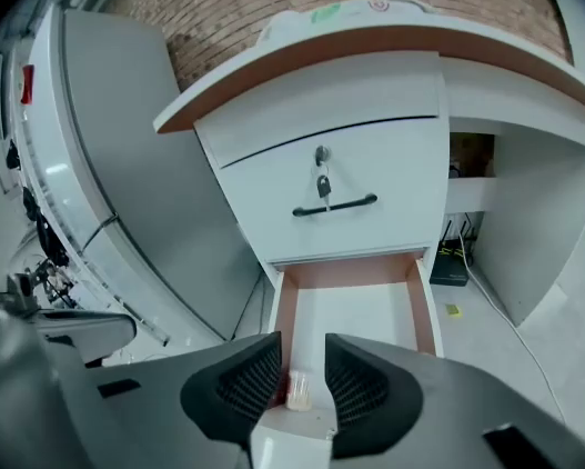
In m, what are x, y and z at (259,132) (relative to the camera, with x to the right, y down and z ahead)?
(-0.049, -0.147, 0.225)

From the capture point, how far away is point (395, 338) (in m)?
0.25

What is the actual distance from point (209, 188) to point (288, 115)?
2.374 feet

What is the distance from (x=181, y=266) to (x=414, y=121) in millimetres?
755

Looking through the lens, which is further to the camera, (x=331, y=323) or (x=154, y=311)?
(x=154, y=311)

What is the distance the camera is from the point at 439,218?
0.729 ft

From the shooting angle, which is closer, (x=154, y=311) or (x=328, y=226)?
(x=328, y=226)

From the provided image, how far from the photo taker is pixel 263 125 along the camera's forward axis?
21.8 centimetres

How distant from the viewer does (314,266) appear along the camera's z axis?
0.31m

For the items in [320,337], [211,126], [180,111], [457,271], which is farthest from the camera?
[457,271]

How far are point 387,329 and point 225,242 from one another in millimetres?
806

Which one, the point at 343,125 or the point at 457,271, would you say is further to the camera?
the point at 457,271

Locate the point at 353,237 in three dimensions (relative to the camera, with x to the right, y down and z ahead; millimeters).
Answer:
(105, 4, 279)

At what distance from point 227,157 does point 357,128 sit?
19.9 cm

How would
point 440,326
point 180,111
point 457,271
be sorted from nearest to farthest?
point 180,111 → point 440,326 → point 457,271

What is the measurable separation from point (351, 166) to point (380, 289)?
255 millimetres

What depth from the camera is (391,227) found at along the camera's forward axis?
0.830 ft

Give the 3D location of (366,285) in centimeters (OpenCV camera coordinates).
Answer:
(16.1, 10.8, 33.3)

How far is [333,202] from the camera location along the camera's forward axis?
0.25m

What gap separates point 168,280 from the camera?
1.660 ft

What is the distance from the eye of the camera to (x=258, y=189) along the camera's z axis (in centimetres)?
27.3

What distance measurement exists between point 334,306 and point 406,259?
6.79 inches

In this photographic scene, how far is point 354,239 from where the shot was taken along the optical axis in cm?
28.0
